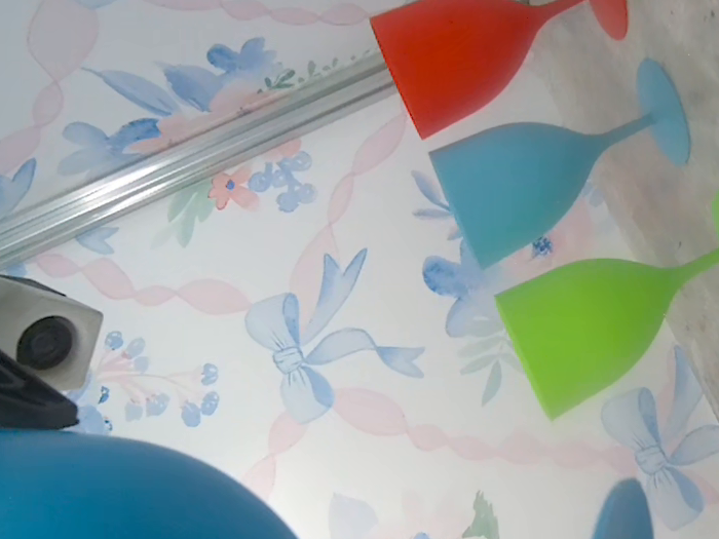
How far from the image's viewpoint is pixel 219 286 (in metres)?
0.860

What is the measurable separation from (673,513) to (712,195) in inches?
14.16

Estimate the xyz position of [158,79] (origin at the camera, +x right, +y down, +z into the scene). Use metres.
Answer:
(-0.185, -0.177, 0.791)

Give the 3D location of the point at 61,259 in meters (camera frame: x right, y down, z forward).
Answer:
(-0.318, -0.009, 0.926)

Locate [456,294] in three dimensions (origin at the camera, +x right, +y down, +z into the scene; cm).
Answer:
(11.1, 2.7, 77.6)

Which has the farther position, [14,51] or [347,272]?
[347,272]

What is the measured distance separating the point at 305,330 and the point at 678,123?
48.8 centimetres

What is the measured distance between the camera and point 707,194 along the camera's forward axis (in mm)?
442

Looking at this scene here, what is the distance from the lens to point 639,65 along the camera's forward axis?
1.557ft

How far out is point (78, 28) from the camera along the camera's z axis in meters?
0.708

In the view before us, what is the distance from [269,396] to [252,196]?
0.727 feet

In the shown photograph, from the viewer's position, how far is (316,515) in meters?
0.757

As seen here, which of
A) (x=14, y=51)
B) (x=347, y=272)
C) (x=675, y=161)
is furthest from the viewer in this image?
(x=347, y=272)

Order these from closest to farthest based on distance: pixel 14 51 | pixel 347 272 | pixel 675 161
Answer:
pixel 675 161
pixel 14 51
pixel 347 272

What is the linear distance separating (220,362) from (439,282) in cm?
25.1

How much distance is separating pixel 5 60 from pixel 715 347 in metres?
0.659

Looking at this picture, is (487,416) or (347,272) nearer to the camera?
(487,416)

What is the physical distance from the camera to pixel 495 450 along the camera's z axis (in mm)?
717

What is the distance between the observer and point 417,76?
18.33 inches

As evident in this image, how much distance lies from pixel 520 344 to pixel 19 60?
0.539m

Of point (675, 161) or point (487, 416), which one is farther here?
point (487, 416)

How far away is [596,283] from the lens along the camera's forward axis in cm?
39.4

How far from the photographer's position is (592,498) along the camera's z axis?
0.672 m
